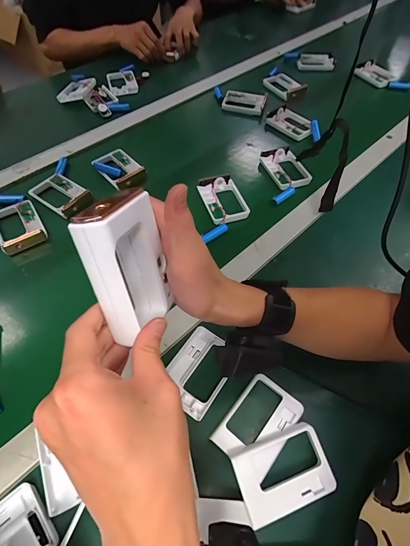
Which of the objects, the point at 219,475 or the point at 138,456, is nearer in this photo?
the point at 138,456

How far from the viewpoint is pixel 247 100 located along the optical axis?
0.761 m

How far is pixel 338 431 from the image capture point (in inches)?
14.10

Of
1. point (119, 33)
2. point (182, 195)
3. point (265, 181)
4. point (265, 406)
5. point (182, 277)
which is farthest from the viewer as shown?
point (119, 33)

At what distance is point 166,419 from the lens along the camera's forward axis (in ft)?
0.558

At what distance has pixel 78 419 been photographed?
14.8 cm

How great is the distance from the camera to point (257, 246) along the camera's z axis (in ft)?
1.635

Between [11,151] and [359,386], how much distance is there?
85.2 cm

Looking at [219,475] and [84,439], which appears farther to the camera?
[219,475]

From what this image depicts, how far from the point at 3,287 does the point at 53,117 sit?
0.491m

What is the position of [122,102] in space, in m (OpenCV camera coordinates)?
(-0.197, -0.406, 0.740)

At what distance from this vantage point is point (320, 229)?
534 millimetres

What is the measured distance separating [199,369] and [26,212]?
399 mm

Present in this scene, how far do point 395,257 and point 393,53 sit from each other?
91.9 cm

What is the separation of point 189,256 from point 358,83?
0.916 m

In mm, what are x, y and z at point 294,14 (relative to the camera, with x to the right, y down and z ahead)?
(345, -997, 1197)

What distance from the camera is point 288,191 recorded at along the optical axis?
0.561 meters

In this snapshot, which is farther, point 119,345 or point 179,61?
point 179,61

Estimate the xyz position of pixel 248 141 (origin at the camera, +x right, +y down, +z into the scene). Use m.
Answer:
(0.095, -0.291, 0.687)

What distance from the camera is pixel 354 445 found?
0.352 m

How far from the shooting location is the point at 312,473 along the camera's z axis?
0.309 m

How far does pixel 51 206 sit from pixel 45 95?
453 mm

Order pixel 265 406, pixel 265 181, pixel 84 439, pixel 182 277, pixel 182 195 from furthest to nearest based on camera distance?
pixel 265 181
pixel 265 406
pixel 182 277
pixel 182 195
pixel 84 439
